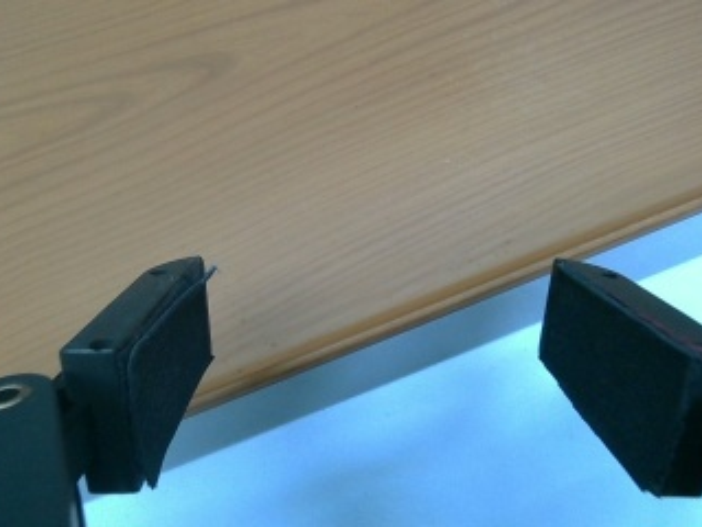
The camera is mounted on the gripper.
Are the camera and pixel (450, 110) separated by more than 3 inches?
yes
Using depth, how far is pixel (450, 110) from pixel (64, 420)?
5.5 inches
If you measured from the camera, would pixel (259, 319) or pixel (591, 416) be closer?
pixel (591, 416)
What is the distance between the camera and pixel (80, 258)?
5.8 inches
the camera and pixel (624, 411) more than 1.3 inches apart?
yes
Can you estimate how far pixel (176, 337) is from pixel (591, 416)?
2.9 inches
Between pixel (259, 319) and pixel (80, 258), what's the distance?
2.5 inches
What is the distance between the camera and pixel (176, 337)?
3.1 inches
